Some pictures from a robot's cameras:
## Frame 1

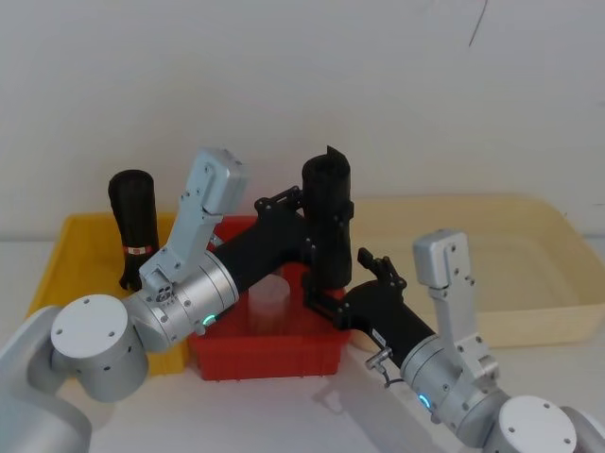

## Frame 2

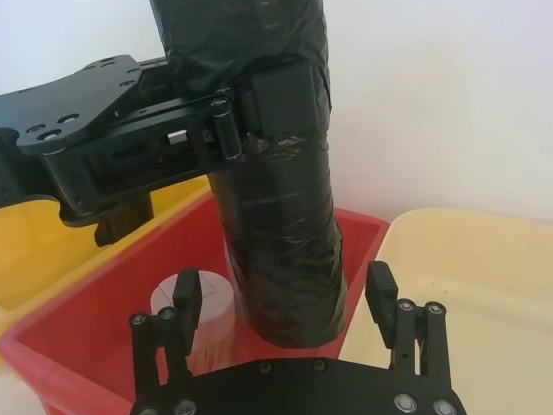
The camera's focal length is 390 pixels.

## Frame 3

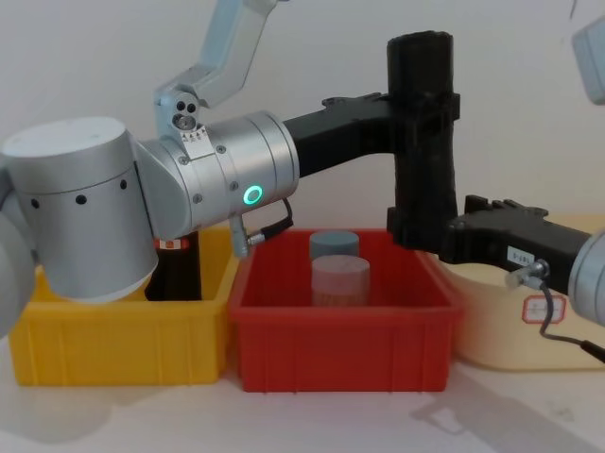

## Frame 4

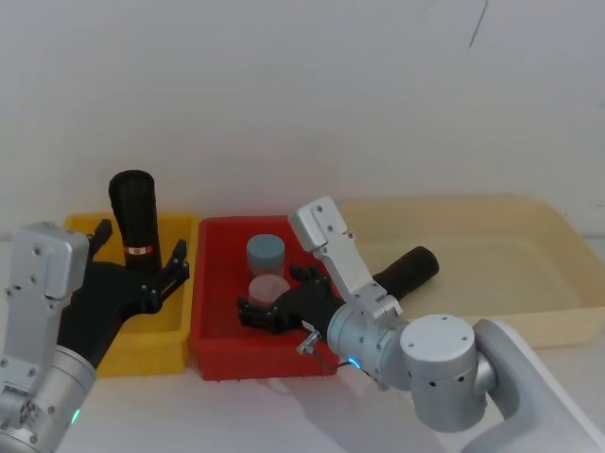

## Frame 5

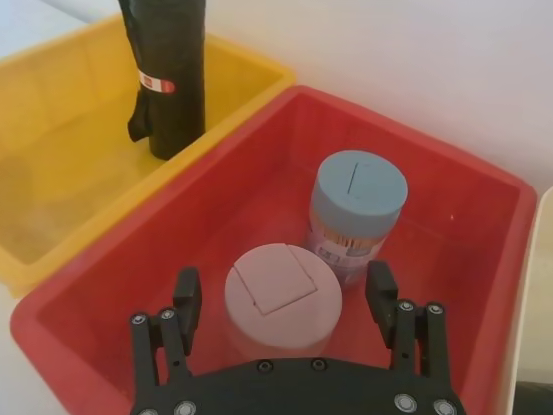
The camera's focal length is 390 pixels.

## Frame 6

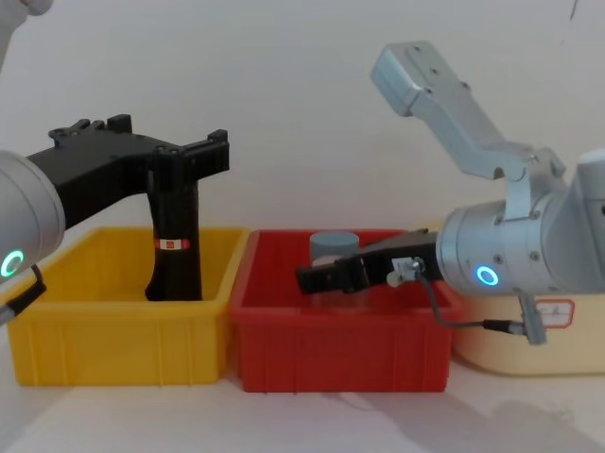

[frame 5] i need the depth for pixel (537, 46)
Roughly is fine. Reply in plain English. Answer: I'd estimate 9 inches.
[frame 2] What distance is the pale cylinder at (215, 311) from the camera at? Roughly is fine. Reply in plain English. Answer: 9 inches or so.
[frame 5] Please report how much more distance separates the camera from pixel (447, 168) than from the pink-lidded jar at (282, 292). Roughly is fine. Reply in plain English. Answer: Something like 4 inches.
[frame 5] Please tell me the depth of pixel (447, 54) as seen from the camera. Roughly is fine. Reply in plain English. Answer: Estimated at 10 inches.
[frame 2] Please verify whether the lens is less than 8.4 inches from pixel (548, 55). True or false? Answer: false
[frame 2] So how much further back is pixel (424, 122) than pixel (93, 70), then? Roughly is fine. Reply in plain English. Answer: Pixel (424, 122) is farther by 7 inches.
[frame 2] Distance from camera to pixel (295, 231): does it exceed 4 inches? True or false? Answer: true
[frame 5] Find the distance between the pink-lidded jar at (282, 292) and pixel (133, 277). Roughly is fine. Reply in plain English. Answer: Just about 4 inches.
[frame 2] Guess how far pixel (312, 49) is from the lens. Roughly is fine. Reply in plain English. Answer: I'd estimate 5 inches.
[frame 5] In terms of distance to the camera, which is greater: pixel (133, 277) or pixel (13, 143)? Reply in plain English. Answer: Farther: pixel (13, 143)
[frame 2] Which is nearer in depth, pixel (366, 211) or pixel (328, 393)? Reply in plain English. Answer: Pixel (328, 393) is closest.
